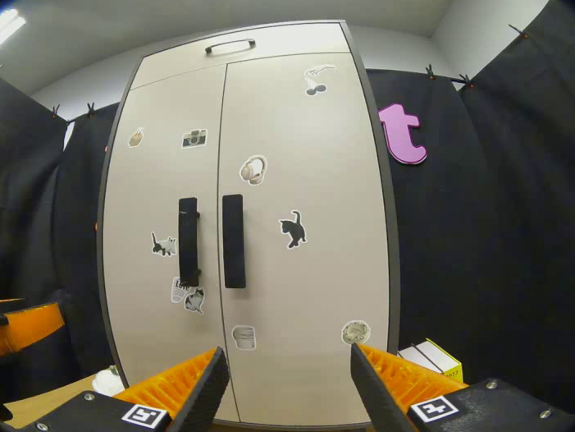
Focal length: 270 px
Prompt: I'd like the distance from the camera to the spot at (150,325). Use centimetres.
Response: Its depth is about 38.1 centimetres.

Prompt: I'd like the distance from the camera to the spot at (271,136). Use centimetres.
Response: Its depth is about 41.5 centimetres.

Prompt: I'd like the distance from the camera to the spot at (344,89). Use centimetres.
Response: Its depth is about 41.9 centimetres.

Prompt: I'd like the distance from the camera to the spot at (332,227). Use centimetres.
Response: Its depth is about 38.0 centimetres.

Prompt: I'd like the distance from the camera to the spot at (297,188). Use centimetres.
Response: Its depth is about 39.4 centimetres.

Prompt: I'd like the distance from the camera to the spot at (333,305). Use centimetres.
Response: Its depth is about 35.9 centimetres.

